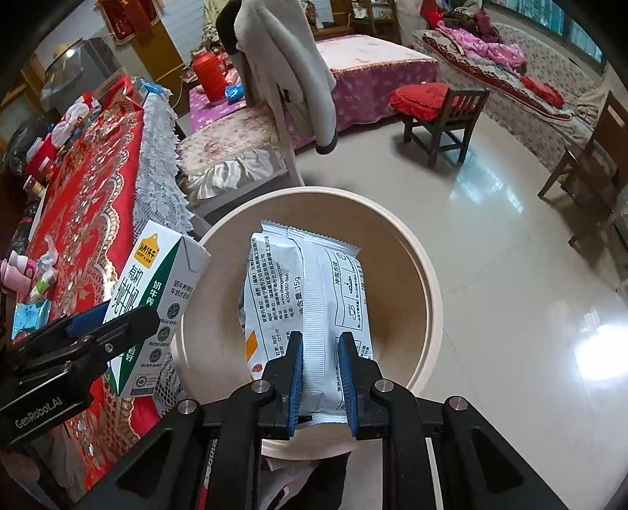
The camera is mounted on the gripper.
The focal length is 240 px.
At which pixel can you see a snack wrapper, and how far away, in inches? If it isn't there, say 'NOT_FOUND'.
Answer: [305, 298], 5.1 inches
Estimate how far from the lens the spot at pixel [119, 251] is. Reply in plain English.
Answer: The spot at pixel [119, 251] sits 9.3 inches from the camera.
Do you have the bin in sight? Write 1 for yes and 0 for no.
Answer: 1
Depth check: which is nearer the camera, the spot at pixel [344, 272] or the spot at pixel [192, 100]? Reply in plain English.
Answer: In the depth comparison of the spot at pixel [344, 272] and the spot at pixel [192, 100], the closer one is the spot at pixel [344, 272].
